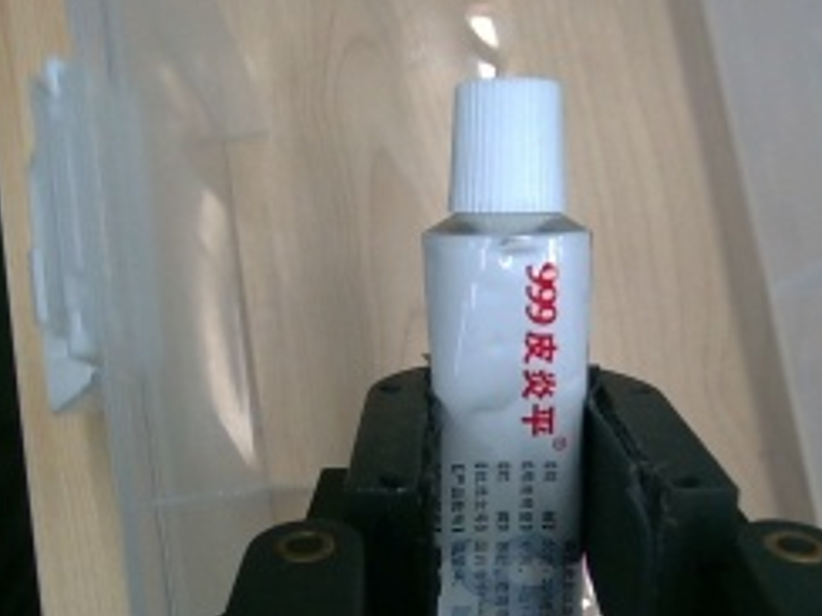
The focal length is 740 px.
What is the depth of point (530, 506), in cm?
9.2
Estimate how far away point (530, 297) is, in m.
0.087
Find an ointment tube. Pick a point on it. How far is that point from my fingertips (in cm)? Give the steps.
Where the fingertips would meet: at (504, 425), depth ≈ 11.2 cm
Ointment tube: at (507, 419), depth ≈ 9.0 cm
Ahead = object depth - fingertip depth = 9.0 - 11.2 = -2.2 cm
Right of the fingertips ≈ -0.1 cm
Down from the fingertips ≈ -0.2 cm
Distance = √(ahead² + right² + down²) = √((-2.2)² + (-0.1)² + (-0.2)²) = 2.2 cm
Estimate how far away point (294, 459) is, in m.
0.232
